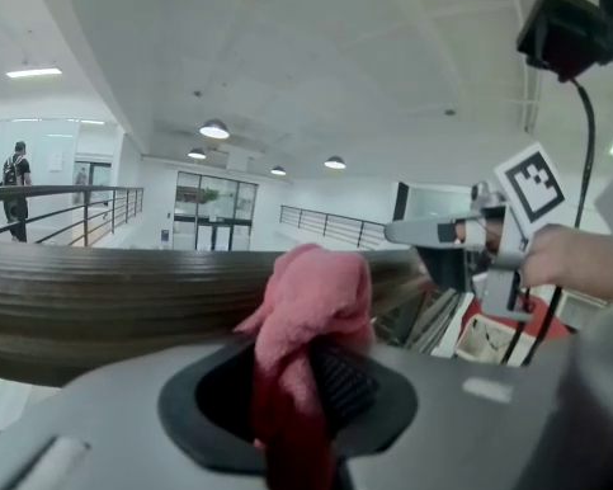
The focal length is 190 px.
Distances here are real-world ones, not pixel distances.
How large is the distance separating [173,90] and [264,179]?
489.5cm

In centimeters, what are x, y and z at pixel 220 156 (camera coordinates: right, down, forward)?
(-313.7, -329.6, 614.0)

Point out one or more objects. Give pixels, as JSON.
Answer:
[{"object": "red cloth", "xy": [307, 292]}]

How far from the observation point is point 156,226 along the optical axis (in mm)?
5484

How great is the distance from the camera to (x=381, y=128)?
4.396 m

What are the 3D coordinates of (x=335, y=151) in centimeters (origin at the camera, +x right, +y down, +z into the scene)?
(99.8, -298.5, 575.8)

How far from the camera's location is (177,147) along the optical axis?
5.155 metres

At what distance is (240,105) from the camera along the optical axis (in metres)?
3.882

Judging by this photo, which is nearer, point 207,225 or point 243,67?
point 243,67

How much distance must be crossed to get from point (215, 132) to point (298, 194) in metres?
5.328

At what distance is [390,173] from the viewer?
15.384 ft

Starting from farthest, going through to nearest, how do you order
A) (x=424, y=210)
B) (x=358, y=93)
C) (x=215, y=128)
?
(x=424, y=210) → (x=358, y=93) → (x=215, y=128)

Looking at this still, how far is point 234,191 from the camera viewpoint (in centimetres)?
740.0

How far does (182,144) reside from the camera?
17.129 ft

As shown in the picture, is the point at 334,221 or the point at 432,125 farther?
the point at 334,221

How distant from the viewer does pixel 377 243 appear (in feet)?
17.519

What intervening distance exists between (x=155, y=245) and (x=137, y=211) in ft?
5.122

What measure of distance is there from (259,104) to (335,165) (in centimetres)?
243.1
